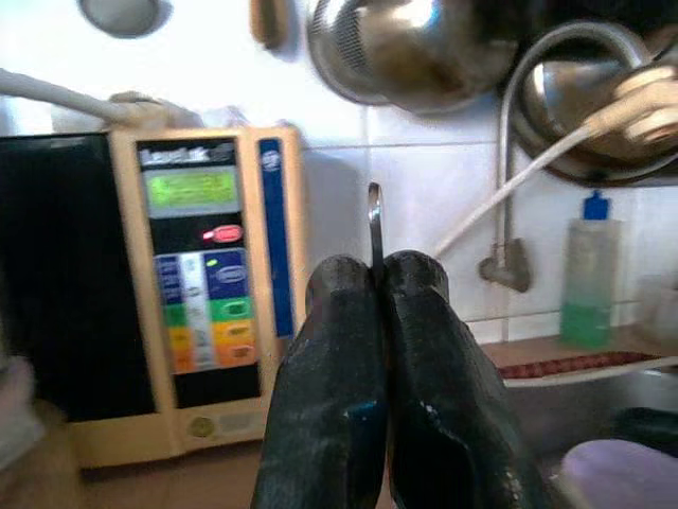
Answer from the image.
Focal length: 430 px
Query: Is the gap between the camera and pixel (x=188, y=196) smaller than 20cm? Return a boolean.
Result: False
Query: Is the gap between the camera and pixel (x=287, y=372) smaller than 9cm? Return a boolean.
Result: True
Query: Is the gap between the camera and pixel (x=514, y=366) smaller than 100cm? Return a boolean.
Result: True
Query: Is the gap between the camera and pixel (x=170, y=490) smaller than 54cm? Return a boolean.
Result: True
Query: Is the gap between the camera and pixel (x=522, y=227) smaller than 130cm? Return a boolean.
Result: True
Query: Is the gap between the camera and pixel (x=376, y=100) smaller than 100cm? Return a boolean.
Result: True
